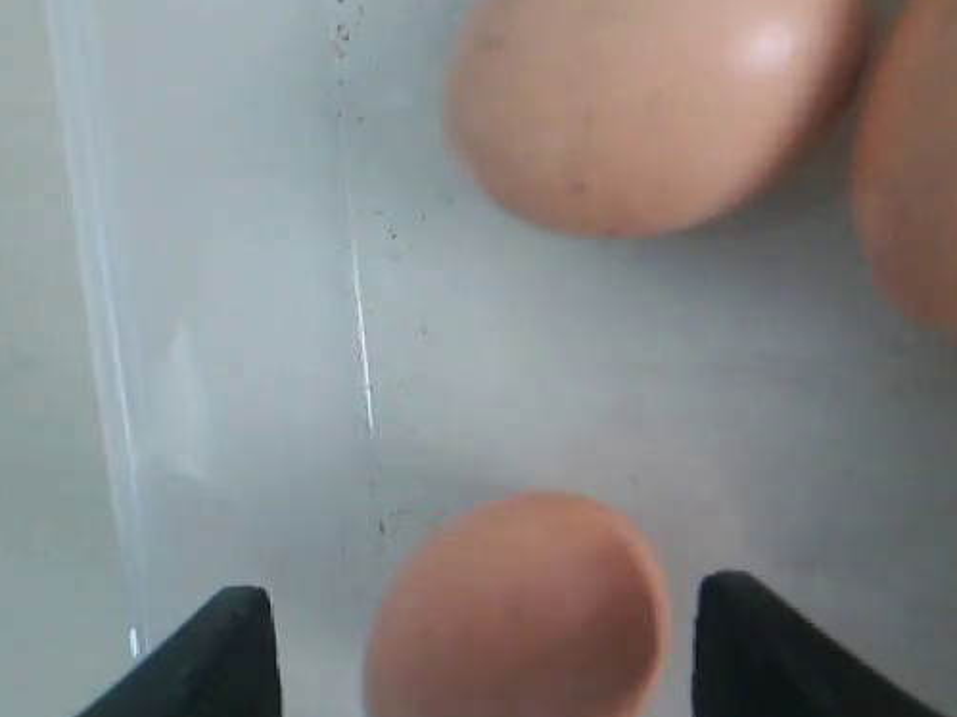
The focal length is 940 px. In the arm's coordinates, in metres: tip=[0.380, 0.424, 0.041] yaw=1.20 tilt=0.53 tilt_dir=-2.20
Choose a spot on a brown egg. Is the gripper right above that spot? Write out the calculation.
Brown egg: pixel (513, 645)
Where the gripper would land: (545, 595)
Gap right in the image ≈ -0.002 m
Gap up in the image ≈ -0.007 m
Image right, in the arm's axes = (cos(yaw), sin(yaw)) = (cos(1.20), sin(1.20)) = (0.362, 0.932)
Image up, in the arm's axes = (-sin(yaw), cos(yaw)) = (-0.932, 0.362)
Move = gap right × image right + gap up × image up = -0.002 × (0.362, 0.932) + (-0.007) × (-0.932, 0.362) = (0.006, -0.004) m
New position = tip + move = (0.380, 0.424) + (0.006, -0.004) = (0.386, 0.420) m
Distance to move = √(0.006² + (-0.004)²) = 0.007 m
Lined up (within 0.02 m)? 0.007 < 0.02, so yes
